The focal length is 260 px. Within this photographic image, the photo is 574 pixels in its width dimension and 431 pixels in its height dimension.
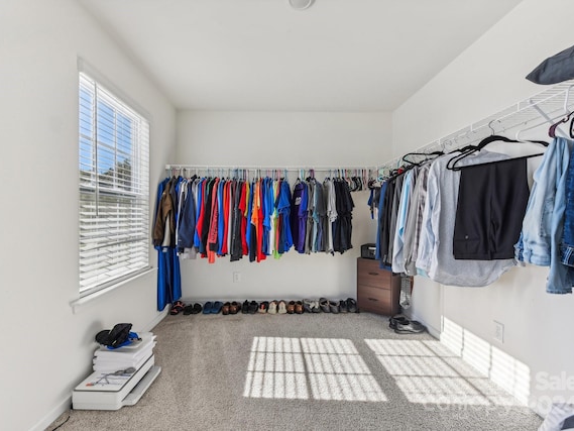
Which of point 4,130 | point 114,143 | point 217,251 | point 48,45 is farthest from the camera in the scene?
point 217,251

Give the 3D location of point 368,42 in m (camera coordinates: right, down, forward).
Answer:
(0.63, -1.34, 2.01)

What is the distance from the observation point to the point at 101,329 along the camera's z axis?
1.80 m

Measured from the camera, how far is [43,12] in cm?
136

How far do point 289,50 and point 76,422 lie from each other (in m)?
2.88

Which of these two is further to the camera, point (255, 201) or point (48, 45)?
point (255, 201)

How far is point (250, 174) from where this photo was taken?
317 cm

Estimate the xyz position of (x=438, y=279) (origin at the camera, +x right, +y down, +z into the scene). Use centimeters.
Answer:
(96, 41, 167)

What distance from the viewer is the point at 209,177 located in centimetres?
292

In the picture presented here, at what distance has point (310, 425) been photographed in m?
1.45

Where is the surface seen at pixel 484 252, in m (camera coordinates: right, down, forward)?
(1.10, 0.21, 1.47)

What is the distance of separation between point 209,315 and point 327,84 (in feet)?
9.47

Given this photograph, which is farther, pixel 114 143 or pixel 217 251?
pixel 217 251

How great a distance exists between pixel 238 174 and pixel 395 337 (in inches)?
94.7

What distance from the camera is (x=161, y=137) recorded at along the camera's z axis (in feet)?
9.40

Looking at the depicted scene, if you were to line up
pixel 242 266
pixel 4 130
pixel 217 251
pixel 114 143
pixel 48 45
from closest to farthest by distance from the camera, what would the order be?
pixel 4 130, pixel 48 45, pixel 114 143, pixel 217 251, pixel 242 266

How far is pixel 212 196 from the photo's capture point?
2.71 meters

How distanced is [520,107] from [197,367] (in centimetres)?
286

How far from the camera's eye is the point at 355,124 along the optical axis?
11.2 ft

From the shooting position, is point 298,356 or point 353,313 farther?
point 353,313

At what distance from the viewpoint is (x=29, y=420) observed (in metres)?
1.27

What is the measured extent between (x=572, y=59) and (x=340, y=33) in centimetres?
139

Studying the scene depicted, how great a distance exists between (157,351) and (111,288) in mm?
738
